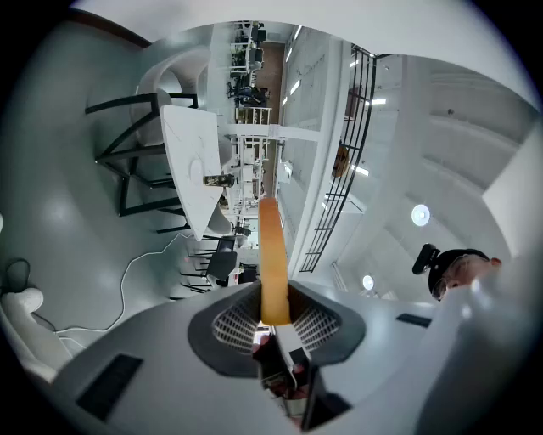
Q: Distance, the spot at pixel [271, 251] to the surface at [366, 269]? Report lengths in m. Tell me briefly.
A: 5.17m
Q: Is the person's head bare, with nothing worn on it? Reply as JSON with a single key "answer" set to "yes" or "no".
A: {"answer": "no"}
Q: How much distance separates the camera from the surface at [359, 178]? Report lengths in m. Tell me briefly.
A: Approximately 3.44m.
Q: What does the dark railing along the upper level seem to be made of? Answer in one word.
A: Metal
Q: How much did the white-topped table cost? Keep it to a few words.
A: Can't tell from the photo.
